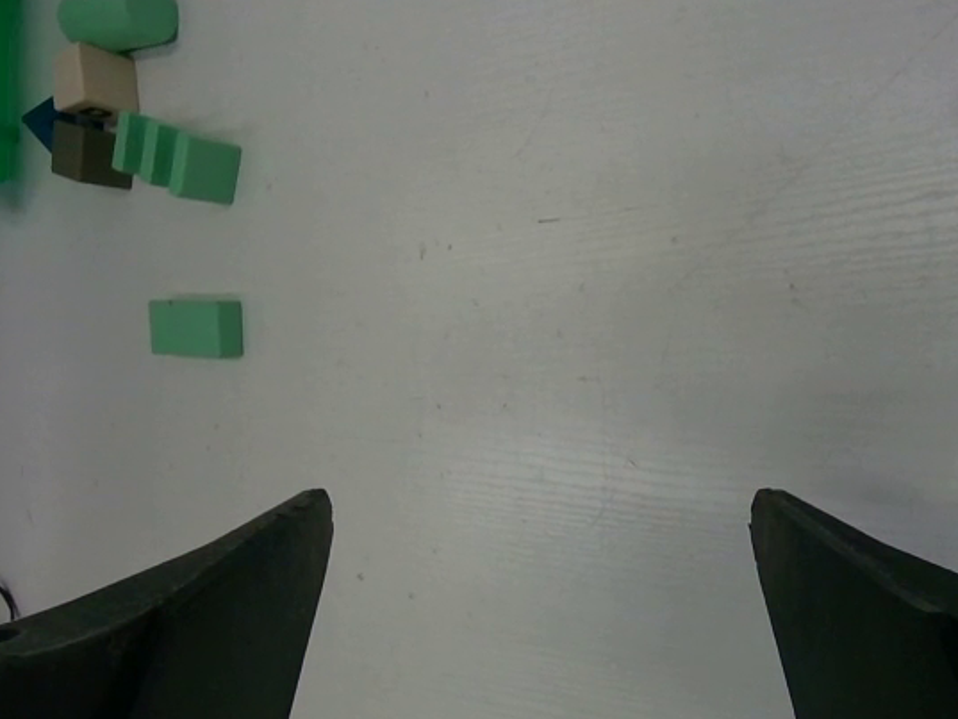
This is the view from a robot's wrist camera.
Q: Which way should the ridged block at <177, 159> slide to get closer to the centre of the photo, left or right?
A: right
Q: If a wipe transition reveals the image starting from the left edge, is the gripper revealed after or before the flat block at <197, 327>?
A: after
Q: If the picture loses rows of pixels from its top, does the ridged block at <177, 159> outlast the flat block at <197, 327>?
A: no
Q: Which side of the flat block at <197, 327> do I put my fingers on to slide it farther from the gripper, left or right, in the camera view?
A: right
